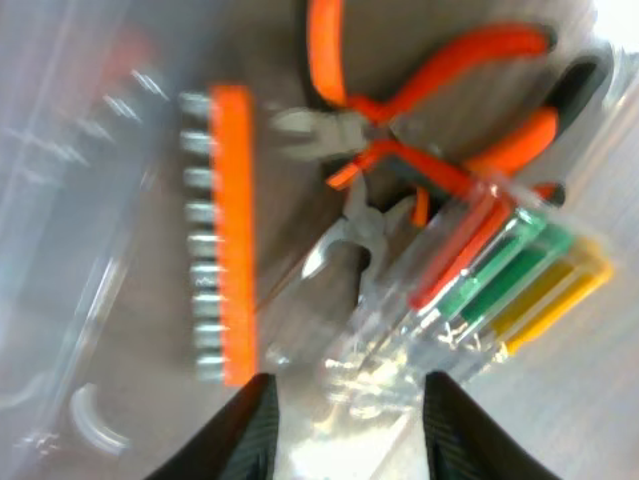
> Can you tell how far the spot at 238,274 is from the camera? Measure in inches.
about 6.7 in
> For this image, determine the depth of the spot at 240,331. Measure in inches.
about 6.9 in
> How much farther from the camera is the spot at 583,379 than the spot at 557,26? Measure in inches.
about 2.7 in
